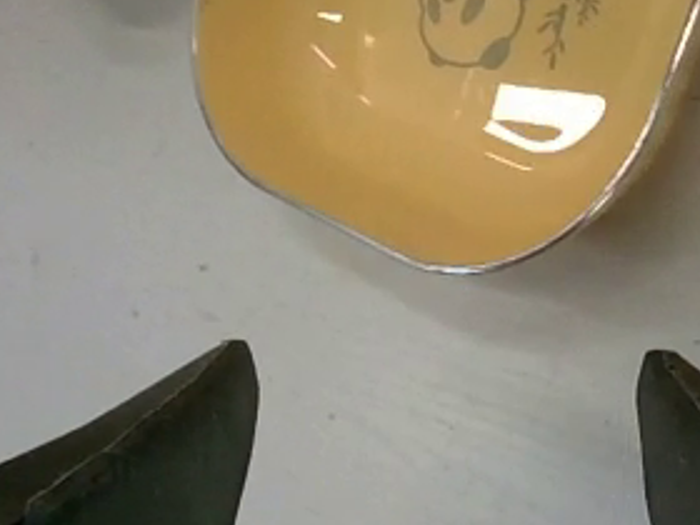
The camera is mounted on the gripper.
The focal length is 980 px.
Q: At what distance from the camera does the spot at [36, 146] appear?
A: 392 millimeters.
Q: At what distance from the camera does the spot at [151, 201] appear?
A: 338 millimeters.
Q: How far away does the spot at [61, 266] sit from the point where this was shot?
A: 374 millimeters.
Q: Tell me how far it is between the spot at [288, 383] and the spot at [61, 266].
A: 127 millimeters.
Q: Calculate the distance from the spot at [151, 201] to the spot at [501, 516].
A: 168 millimeters.
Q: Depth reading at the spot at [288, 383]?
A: 288 millimeters.
